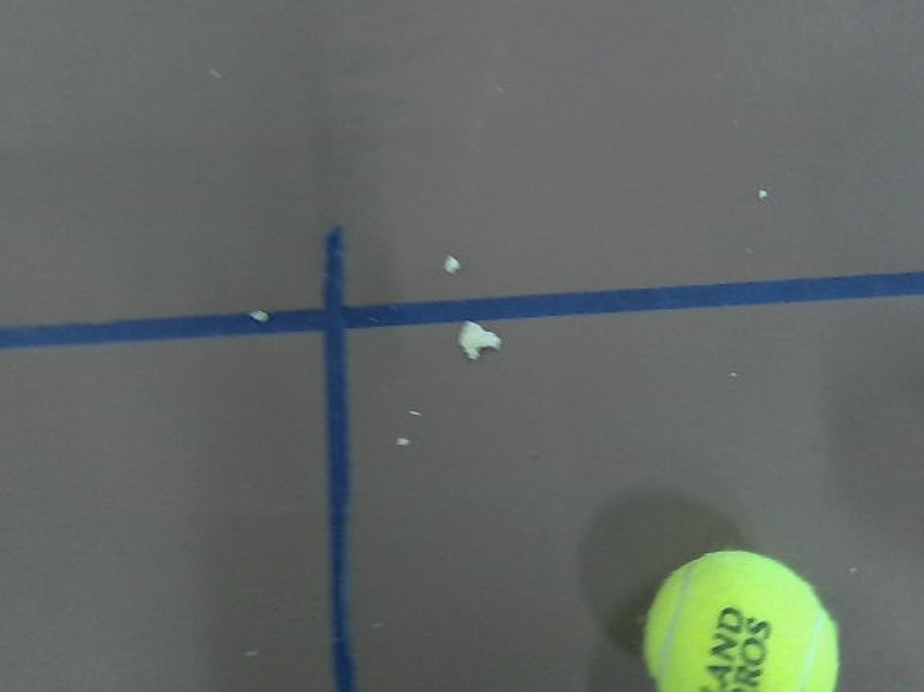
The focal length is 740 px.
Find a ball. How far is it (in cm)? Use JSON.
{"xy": [736, 624], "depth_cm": 24.5}
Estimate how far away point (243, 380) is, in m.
0.295
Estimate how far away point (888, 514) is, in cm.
29.3
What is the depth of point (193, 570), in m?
0.294
